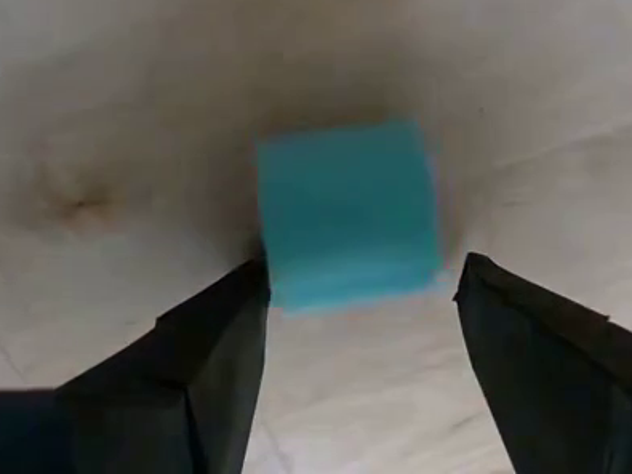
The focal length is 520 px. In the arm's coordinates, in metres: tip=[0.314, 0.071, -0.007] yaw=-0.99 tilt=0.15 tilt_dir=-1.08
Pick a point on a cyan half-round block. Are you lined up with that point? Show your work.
Cyan half-round block: pixel (346, 184)
Spot straight below the gripper: (363, 277)
Error right in the image ≈ -0.007 m
Error up in the image ≈ 0.025 m
Image right, in the arm's axes = (cos(yaw), sin(yaw)) = (cos(-0.99), sin(-0.99)) = (0.549, -0.836)
Image up, in the arm's axes = (-sin(yaw), cos(yaw)) = (0.836, 0.549)
Move = error right × image right + error up × image up = -0.007 × (0.549, -0.836) + 0.025 × (0.836, 0.549) = (0.017, 0.020) m
Goal = tip + move = (0.314, 0.071) + (0.017, 0.020) = (0.331, 0.091) m
Length of the move = √(0.017² + 0.020²) = 0.026 m
Lined up (within 0.02 m)? 0.026 ≥ 0.02, so no
